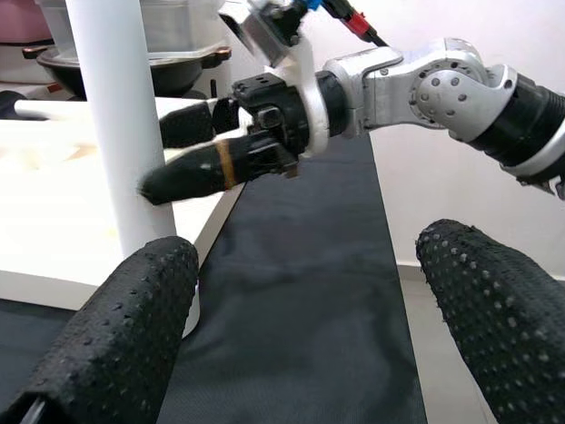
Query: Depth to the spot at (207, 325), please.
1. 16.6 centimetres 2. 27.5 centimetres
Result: 2
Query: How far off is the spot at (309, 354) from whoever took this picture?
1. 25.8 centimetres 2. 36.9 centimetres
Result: 1
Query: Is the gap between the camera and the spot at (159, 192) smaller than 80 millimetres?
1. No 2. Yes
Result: 1
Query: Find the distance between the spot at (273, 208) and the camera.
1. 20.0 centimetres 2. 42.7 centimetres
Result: 2
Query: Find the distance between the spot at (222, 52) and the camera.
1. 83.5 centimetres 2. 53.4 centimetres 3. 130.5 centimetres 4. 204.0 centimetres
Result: 1
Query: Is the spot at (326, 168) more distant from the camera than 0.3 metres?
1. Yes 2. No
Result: 1
